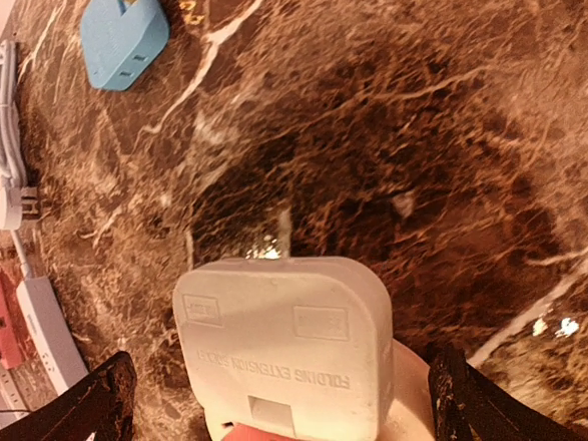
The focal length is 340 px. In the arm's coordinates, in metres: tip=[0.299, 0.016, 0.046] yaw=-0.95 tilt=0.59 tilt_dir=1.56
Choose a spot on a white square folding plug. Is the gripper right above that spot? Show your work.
White square folding plug: at (282, 345)
Where the gripper would land: (282, 375)
Offset right in the image ≈ 0.004 m
Offset up in the image ≈ 0.016 m
Image right, in the arm's axes = (cos(yaw), sin(yaw)) = (cos(-0.95), sin(-0.95)) = (0.582, -0.813)
Image up, in the arm's axes = (-sin(yaw), cos(yaw)) = (0.813, 0.582)
Move = offset right × image right + offset up × image up = 0.004 × (0.582, -0.813) + 0.016 × (0.813, 0.582) = (0.015, 0.006) m
New position = tip + move = (0.299, 0.016) + (0.015, 0.006) = (0.314, 0.022) m
Length of the move = √(0.015² + 0.006²) = 0.016 m
Lined up (within 0.02 m)? 0.016 < 0.02, so yes
